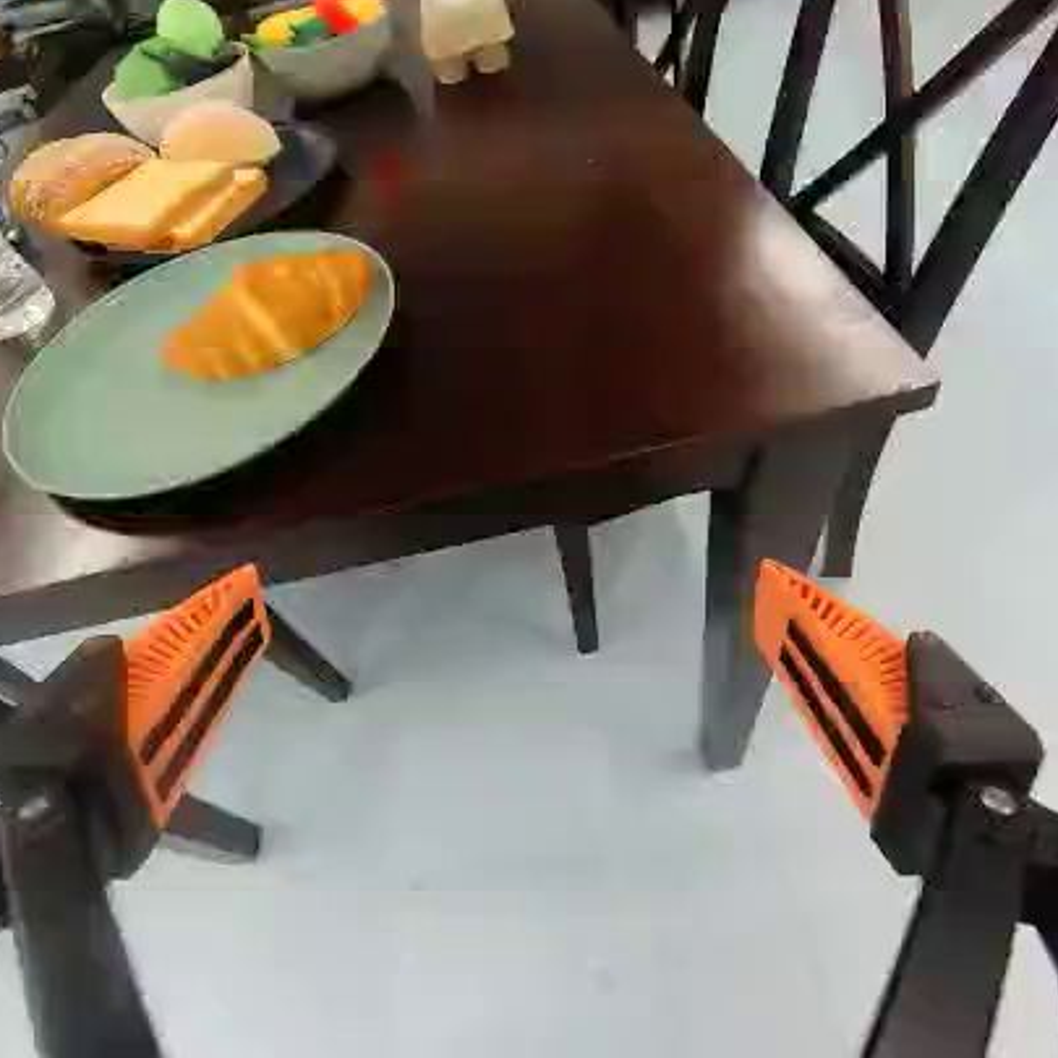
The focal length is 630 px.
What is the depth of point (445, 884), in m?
0.760
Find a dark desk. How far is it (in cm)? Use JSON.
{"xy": [589, 246], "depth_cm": 41.6}
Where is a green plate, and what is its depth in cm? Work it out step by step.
Position in the image: (82, 408)
Opposite edges: (6, 456), (394, 280)
Size in pixels = √((394 − 6)² + (456 − 280)²) = 426 px
Real size ≈ 24.4 cm
Distance from the camera = focal length × real size ÷ size in pixels = 630 × 24.4 ÷ 426 = 36.1 cm
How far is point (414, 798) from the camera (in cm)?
83.0
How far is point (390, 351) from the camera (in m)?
0.381
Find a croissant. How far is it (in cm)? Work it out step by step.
Position in the image: (275, 314)
Opposite edges: (165, 363), (366, 263)
Size in pixels = √((366 − 165)² + (363 − 263)²) = 225 px
Real size ≈ 13.5 cm
Distance from the camera = focal length × real size ÷ size in pixels = 630 × 13.5 ÷ 225 = 37.8 cm
